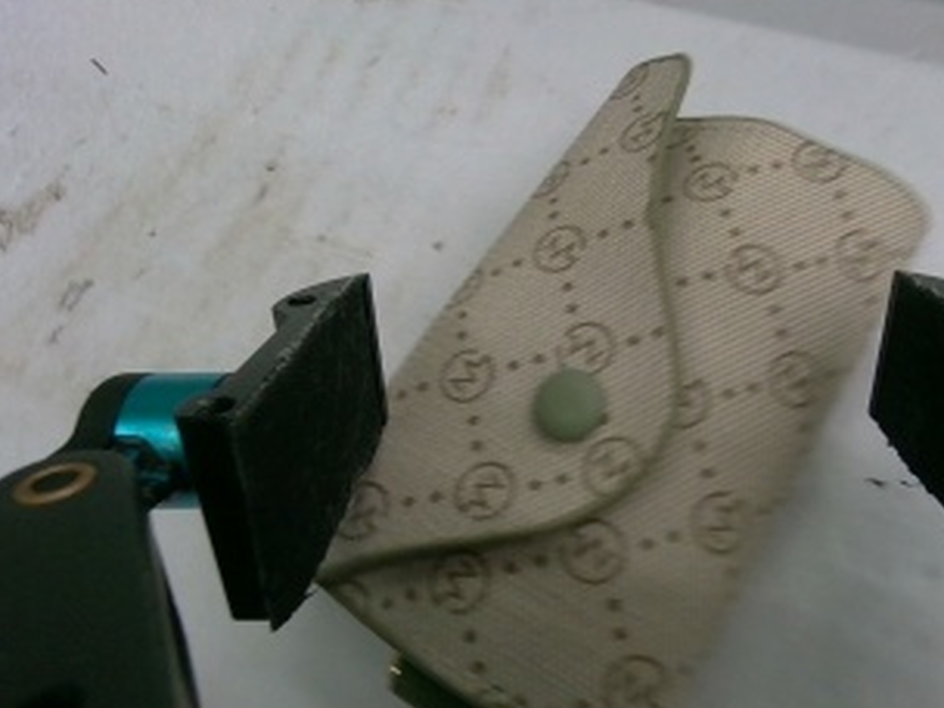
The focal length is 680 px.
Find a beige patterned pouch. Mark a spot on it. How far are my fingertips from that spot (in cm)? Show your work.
Where the fingertips would meet: at (626, 389), depth ≈ 11.2 cm
Beige patterned pouch: at (613, 386), depth ≈ 10.4 cm
Ahead = object depth - fingertip depth = 10.4 - 11.2 = -0.8 cm
Right of the fingertips ≈ -0.3 cm
Down from the fingertips ≈ -0.1 cm
Total distance = sqrt(ahead^2 + right^2 + down^2) = sqrt((-0.8)^2 + (-0.3)^2 + (-0.1)^2) = 0.9 cm
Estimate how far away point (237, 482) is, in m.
0.066
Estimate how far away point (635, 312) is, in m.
0.108
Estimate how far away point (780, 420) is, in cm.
10.6
